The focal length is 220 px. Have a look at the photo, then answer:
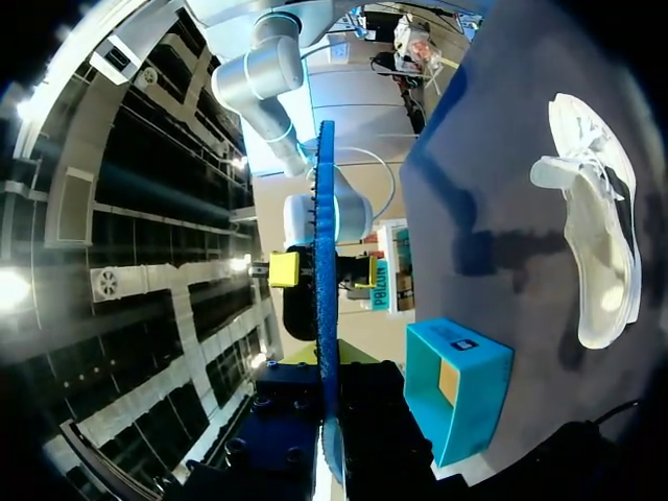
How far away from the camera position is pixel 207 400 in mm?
3918

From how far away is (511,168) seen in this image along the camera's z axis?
281mm

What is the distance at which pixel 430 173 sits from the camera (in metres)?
0.650

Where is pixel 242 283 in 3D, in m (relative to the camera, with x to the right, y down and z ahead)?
(-2.687, 0.829, 6.247)

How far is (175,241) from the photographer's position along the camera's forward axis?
12.498ft

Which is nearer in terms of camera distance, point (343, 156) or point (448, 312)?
point (448, 312)

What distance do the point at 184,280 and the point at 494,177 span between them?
5.116 m

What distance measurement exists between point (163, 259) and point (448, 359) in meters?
4.727

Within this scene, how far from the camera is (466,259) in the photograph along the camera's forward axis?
50.6cm

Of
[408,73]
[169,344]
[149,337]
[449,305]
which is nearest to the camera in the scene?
[449,305]

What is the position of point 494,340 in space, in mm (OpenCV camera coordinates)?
(366, 192, 372)

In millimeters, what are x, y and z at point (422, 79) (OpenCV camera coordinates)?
(970, -1892, 1658)

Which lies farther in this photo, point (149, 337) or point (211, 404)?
point (211, 404)

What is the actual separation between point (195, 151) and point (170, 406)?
18.997 ft

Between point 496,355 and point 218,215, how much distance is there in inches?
240.71

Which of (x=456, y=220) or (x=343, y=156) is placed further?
(x=343, y=156)

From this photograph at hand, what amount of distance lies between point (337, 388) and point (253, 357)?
7.532m

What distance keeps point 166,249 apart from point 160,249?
0.166 metres

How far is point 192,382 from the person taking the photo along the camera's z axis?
3.641 meters

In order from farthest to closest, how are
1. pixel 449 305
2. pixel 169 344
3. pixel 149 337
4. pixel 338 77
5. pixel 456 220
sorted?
pixel 169 344 > pixel 149 337 > pixel 338 77 > pixel 449 305 > pixel 456 220

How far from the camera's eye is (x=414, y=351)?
25.86 inches

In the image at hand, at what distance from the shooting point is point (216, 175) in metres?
5.055

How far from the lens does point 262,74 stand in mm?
288
